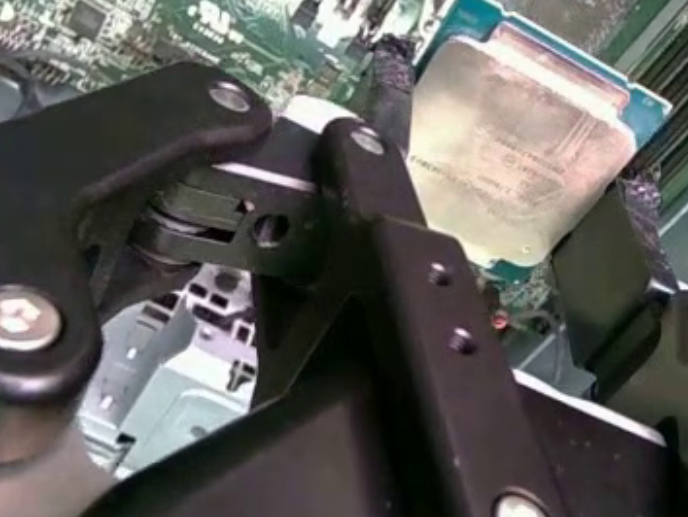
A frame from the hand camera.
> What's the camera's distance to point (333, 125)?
11.2 cm from the camera.
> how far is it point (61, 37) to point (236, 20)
They're about 6.5 cm apart.
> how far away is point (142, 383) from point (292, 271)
Just about 18.0 cm.
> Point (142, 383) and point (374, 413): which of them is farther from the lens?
Point (142, 383) is further away.
